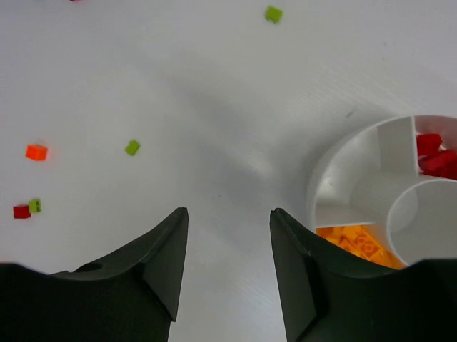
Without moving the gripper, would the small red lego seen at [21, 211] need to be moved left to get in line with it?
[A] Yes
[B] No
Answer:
B
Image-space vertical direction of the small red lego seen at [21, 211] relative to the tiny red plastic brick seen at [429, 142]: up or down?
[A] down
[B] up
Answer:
A
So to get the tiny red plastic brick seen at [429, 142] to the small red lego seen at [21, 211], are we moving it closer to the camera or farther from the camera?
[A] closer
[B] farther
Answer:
B
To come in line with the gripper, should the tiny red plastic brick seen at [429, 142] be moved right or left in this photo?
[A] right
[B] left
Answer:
B
